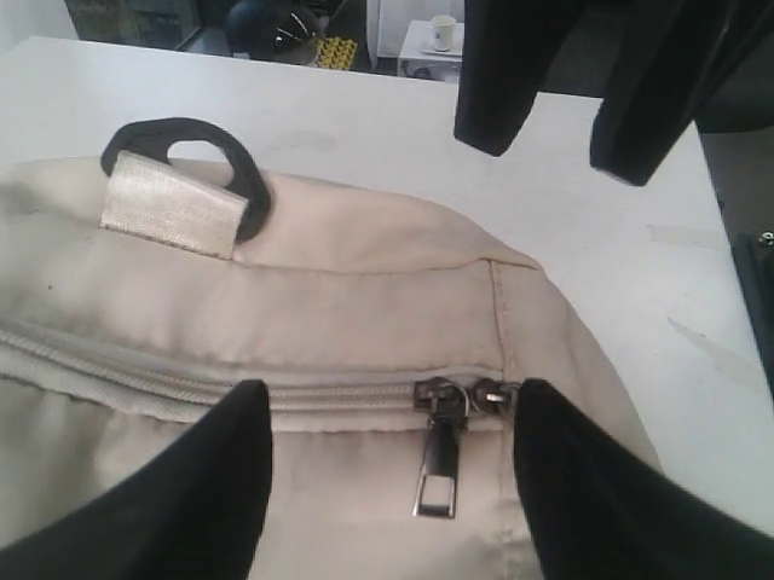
Operator: Where does the sliders @ column 440, row 396 sit, left or right, with respect to the gripper?
Robot: Right.
Operator: What's the approach distance from the fingertips to the sliders @ column 440, row 396? Round it.
Robot: 3 centimeters.
